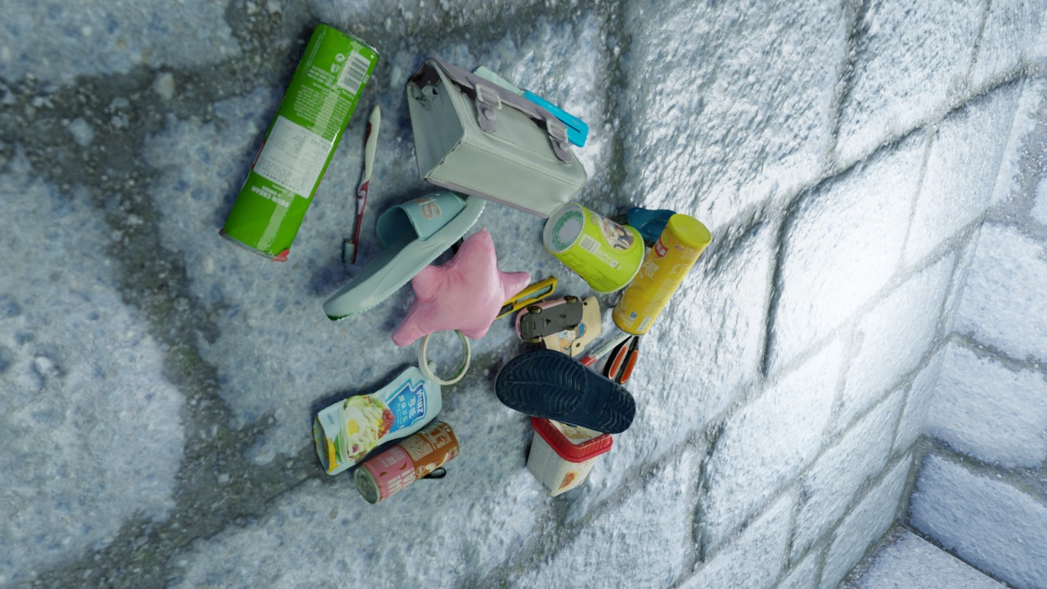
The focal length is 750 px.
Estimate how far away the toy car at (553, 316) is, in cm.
114.1
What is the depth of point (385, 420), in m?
0.977
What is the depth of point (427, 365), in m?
1.013
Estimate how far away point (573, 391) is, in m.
1.138
